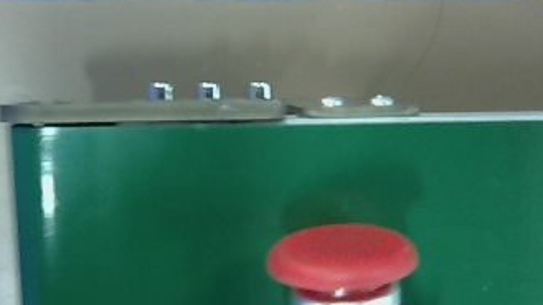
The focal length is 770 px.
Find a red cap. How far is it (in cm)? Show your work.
Position in the image: (347, 256)
Edge pixels: (268, 258), (416, 258)
Size in pixels = 416 − 268 = 148 px
True size ≈ 4.1 cm
Distance = focal length × true size ÷ size in pixels = 770 × 4.1 ÷ 148 = 21.3 cm
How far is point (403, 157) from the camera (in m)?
0.219
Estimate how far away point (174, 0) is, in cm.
28.0
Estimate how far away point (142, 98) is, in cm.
28.5
